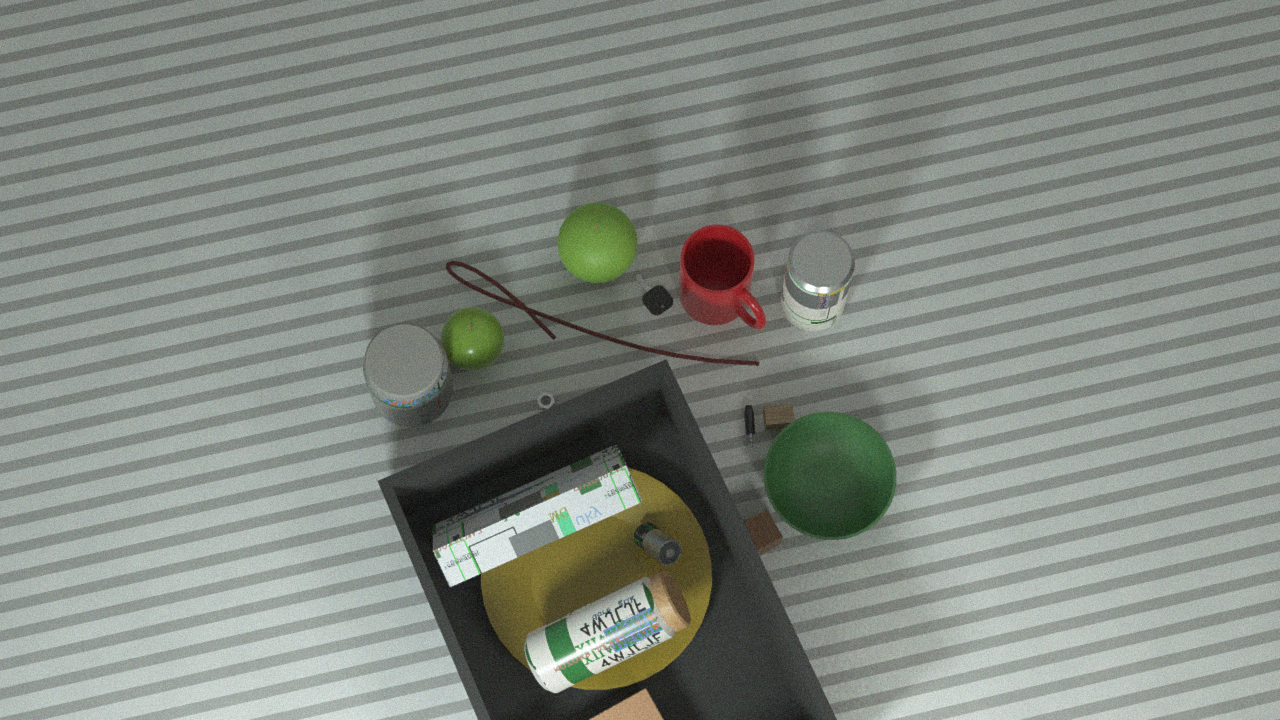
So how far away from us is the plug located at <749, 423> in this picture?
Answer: 2.20 metres
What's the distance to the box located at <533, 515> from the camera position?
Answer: 2.06 metres
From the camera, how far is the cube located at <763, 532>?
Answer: 2.14 metres
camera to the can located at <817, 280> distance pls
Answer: 2.13 metres
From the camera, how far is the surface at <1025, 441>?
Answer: 2.21 metres
